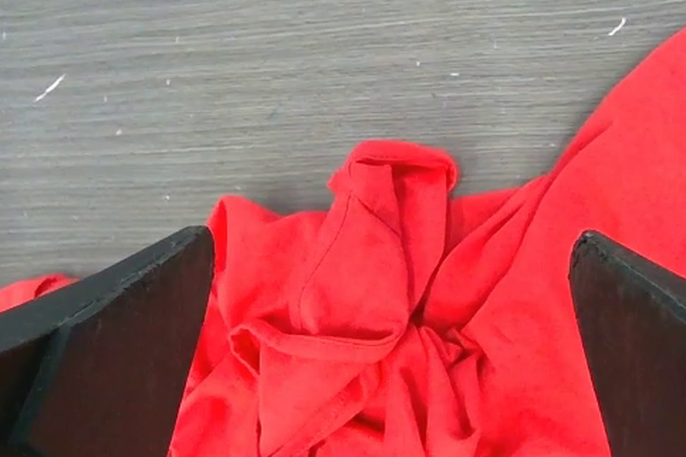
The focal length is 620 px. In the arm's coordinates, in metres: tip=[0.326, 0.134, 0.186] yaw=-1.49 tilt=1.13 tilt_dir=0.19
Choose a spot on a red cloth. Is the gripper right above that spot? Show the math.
Red cloth: pixel (387, 388)
Going straight down, the gripper lands at: (459, 280)
Offset right in the image ≈ -0.030 m
Offset up in the image ≈ -0.047 m
Image right, in the arm's axes = (cos(yaw), sin(yaw)) = (cos(-1.49), sin(-1.49)) = (0.081, -0.997)
Image up, in the arm's axes = (-sin(yaw), cos(yaw)) = (0.997, 0.081)
Move = offset right × image right + offset up × image up = -0.030 × (0.081, -0.997) + (-0.047) × (0.997, 0.081) = (-0.049, 0.026) m
Target = tip + move = (0.326, 0.134) + (-0.049, 0.026) = (0.277, 0.160) m
Length of the move = √((-0.049)² + 0.026²) = 0.055 m
Lined up (within 0.02 m)? 0.055 ≥ 0.02, so no
